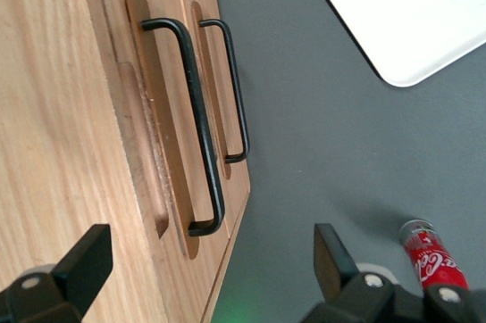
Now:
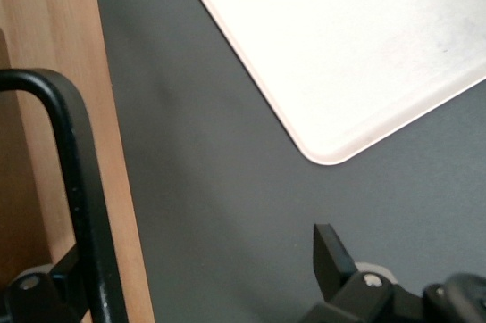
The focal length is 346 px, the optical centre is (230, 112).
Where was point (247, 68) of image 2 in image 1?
[338, 12]
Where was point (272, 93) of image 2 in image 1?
[357, 31]
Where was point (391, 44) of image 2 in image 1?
out of view
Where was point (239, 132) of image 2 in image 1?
[331, 64]
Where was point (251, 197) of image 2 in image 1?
[339, 115]
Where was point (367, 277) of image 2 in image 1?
on the gripper
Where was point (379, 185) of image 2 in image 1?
[444, 102]
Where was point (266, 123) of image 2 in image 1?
[353, 56]
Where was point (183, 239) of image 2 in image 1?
[285, 150]
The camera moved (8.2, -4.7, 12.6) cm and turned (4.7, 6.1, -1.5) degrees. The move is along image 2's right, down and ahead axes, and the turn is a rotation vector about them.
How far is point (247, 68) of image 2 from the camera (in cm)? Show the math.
Match in image 1: (338, 12)
Lens distortion: small
With the camera's turn undone = (338, 12) rotated by (-4.7, -6.1, 1.5) degrees = (299, 47)
Shift in x = 299 - 247 = 52 px
Pixels from centre = 299 - 230 = 69 px
Depth = (focal length * move right - pixels from centre * move ahead) / shift = (346 * 8.2 - 69 * 12.6) / 52 = (2837.2 - 869.4) / 52 = 1967.8 / 52 = 37.8 cm
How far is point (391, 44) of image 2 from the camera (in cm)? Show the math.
Match in image 1: out of view, so can't triangulate
Depth ~ 35.2 cm
